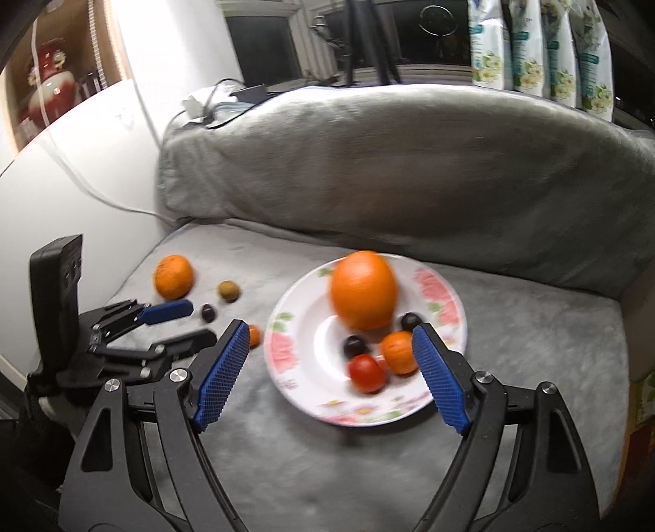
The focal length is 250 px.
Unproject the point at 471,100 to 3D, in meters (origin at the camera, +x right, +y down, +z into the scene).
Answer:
(0.122, -0.135, 0.158)

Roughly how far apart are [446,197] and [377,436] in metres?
0.226

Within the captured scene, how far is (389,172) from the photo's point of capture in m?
0.234

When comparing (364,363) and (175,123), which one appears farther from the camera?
(175,123)

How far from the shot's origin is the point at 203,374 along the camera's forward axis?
7.5 cm

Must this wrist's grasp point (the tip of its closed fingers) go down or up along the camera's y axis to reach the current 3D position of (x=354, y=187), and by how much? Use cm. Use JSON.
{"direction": "up", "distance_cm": 11.3}

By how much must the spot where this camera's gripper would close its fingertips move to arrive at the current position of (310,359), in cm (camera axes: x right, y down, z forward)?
(-1.9, 5.9, 9.5)

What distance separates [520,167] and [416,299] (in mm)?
164

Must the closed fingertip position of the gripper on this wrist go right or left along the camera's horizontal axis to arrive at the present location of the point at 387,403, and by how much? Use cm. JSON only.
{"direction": "right", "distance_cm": 4.4}

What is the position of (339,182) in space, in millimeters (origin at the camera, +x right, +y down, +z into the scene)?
(12, -83, 267)

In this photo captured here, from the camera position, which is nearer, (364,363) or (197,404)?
(197,404)

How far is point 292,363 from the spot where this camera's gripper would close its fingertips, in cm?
10.6

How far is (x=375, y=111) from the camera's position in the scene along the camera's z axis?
20.3 cm

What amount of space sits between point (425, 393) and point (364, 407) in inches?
1.89

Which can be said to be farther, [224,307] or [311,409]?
[224,307]

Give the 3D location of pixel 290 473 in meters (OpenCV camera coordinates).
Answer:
(-0.031, 0.176, 0.149)

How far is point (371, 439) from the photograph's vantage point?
0.163 meters

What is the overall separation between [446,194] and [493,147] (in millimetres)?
69

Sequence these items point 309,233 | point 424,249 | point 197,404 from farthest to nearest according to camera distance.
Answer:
point 309,233, point 424,249, point 197,404

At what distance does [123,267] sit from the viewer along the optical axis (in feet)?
1.385

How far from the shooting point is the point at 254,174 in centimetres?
32.5

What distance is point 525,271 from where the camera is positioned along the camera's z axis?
22.4cm

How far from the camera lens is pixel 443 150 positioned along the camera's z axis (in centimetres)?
19.6

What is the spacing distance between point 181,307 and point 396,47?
108.0cm

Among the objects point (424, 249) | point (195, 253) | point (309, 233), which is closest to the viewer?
point (424, 249)

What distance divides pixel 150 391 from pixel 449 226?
0.918 feet

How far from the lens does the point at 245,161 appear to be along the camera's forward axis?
1.029 ft
